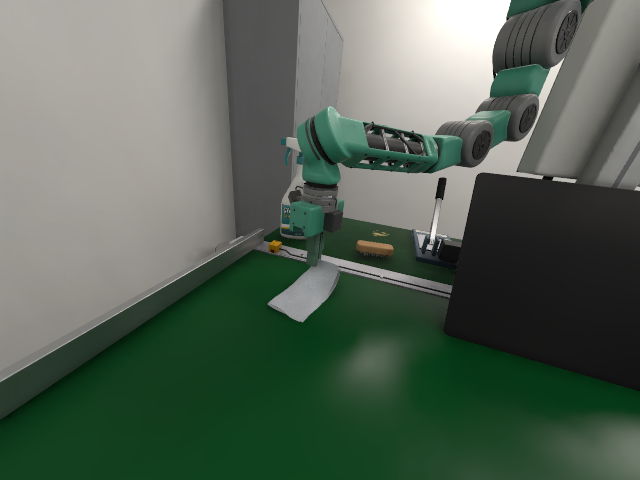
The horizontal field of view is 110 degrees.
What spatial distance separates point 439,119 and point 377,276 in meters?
2.185

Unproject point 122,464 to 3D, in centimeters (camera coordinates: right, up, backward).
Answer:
(-16.9, -19.2, -19.3)

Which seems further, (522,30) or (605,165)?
(522,30)

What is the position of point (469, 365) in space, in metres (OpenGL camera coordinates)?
(0.212, -0.178, -0.318)

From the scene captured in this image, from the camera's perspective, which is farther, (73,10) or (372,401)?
(73,10)

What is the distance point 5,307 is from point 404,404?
1177mm

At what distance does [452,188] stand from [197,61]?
225.2 cm

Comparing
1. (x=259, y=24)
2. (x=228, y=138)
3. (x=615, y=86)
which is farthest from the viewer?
(x=228, y=138)

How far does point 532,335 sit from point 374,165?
14.58 inches

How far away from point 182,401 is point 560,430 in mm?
418

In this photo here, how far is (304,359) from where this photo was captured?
0.302 m

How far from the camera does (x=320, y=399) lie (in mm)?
257

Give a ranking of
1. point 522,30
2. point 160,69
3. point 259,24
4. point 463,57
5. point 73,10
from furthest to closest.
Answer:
point 463,57 > point 259,24 > point 160,69 > point 73,10 > point 522,30

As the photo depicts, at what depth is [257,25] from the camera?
1.198 meters

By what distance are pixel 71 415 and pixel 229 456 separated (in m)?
0.164

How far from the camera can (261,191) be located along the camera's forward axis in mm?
1545

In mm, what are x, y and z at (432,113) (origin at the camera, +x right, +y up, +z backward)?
(1033, 1161, -2066)

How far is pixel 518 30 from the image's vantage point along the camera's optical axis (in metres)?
0.501

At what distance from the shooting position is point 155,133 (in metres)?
1.027

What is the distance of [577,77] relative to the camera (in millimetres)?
334

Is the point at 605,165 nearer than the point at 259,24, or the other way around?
the point at 605,165

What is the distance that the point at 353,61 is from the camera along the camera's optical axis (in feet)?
6.940

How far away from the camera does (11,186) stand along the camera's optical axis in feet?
2.197
